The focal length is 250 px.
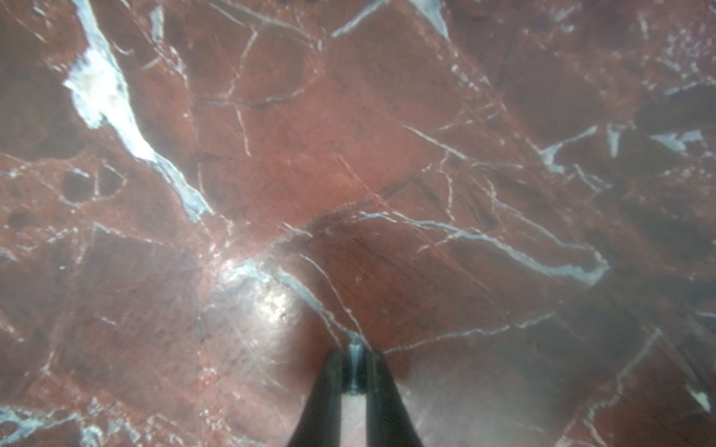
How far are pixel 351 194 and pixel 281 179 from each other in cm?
2.6

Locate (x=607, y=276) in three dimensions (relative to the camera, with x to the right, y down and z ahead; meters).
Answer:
(0.095, 0.020, 0.093)

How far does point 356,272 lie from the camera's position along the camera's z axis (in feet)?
0.309

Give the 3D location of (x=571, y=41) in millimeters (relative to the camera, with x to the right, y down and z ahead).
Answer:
(74, -57, 85)

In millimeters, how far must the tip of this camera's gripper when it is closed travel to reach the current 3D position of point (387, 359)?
13

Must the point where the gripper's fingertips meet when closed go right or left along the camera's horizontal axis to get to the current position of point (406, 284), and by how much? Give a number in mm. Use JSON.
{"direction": "right", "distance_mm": 20}

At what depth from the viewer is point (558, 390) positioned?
9.8 cm

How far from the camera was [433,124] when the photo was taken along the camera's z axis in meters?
0.088

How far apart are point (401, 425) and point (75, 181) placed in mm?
132

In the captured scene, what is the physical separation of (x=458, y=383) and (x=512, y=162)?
0.080 m

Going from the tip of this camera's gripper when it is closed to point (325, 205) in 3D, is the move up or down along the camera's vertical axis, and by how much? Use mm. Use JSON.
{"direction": "up", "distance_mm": 56}

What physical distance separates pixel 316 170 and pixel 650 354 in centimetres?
14.2

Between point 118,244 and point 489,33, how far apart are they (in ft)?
0.496

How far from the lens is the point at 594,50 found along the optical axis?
8.5cm

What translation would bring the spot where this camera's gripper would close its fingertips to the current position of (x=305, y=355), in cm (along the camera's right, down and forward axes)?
(-1.9, -0.2, 0.2)

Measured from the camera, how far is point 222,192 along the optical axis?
92mm

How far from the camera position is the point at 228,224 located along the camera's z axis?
0.305 ft

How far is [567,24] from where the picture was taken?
8.5cm

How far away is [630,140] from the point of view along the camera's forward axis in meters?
0.088

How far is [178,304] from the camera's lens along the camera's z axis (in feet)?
0.316

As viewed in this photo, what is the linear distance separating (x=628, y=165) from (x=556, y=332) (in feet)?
0.202

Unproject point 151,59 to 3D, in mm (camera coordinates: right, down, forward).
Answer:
(-70, -52, 88)
